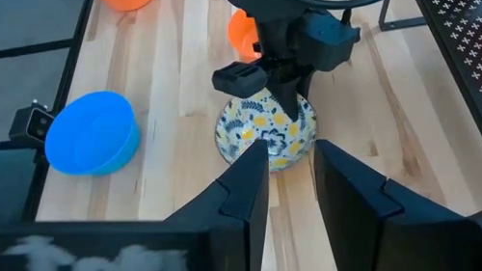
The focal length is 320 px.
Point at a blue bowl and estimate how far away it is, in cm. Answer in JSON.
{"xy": [93, 134], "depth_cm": 45.1}
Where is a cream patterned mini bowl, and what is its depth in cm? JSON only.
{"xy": [254, 119], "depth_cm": 40.2}
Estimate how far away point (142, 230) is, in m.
0.033
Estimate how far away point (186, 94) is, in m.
0.473
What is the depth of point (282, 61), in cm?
33.9
